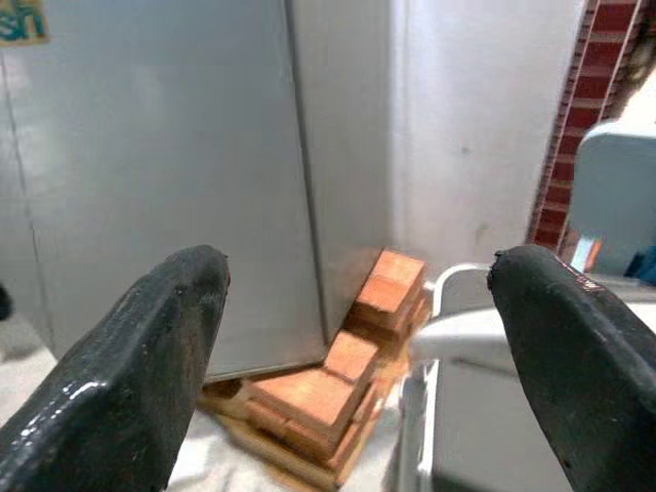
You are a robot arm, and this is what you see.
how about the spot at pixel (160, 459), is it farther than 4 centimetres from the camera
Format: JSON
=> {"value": true}
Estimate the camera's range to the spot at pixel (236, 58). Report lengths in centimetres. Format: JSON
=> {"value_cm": 48.3}
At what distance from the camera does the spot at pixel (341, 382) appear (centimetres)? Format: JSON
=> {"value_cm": 75.2}
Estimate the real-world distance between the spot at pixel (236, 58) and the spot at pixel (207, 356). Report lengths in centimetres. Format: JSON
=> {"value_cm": 46.5}
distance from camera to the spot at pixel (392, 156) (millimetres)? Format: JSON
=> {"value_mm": 936}
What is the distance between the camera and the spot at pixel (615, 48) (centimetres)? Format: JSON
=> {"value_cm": 63.2}
